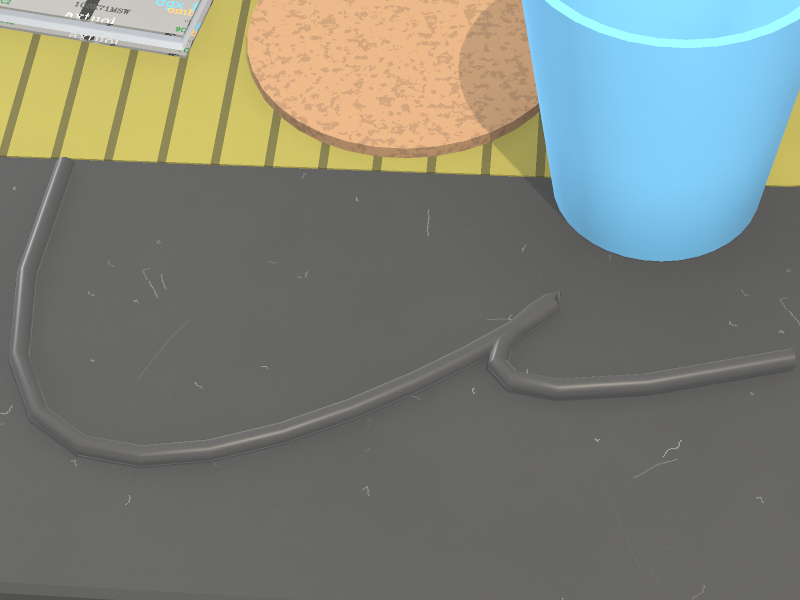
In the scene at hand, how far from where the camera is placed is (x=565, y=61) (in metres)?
0.55

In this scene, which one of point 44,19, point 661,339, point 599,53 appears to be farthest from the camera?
point 44,19

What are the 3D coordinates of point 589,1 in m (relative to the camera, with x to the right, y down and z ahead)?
(0.054, -0.084, 0.602)

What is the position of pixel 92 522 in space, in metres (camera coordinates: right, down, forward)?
(-0.079, 0.057, 0.548)

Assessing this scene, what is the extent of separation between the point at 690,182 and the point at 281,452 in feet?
0.43

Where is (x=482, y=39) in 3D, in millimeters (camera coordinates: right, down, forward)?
(25, -80, 657)

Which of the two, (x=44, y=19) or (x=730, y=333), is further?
(x=44, y=19)

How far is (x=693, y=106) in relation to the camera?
1.775 feet

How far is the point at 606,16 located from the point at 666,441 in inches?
5.06

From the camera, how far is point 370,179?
625 millimetres

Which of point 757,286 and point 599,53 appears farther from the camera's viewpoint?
point 757,286

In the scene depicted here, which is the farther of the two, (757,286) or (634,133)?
(757,286)

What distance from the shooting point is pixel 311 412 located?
1.846 feet

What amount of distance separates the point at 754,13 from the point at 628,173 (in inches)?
2.62

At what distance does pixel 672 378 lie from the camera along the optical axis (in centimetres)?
56.7

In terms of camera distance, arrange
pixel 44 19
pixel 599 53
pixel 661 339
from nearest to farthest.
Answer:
pixel 599 53 < pixel 661 339 < pixel 44 19

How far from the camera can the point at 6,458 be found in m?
0.56

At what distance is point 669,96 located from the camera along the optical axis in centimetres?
53.8

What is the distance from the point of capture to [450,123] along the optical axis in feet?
2.08

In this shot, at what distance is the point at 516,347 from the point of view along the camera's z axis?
58.2 cm

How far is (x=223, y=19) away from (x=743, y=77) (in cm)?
20.0

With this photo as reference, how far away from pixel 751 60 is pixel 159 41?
210 millimetres

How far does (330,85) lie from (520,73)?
0.189 feet
